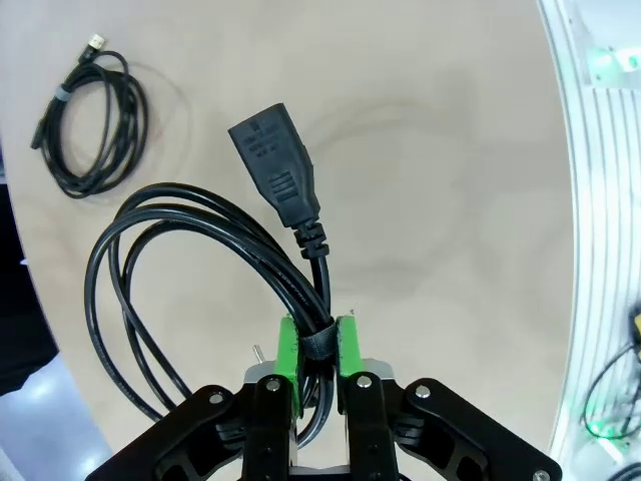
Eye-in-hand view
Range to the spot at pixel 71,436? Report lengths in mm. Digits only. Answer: 1625
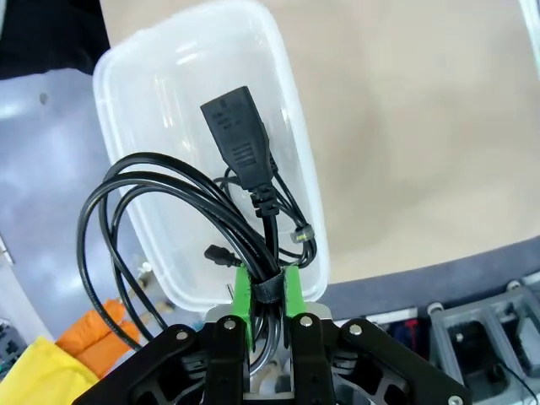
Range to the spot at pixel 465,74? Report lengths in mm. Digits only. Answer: 307
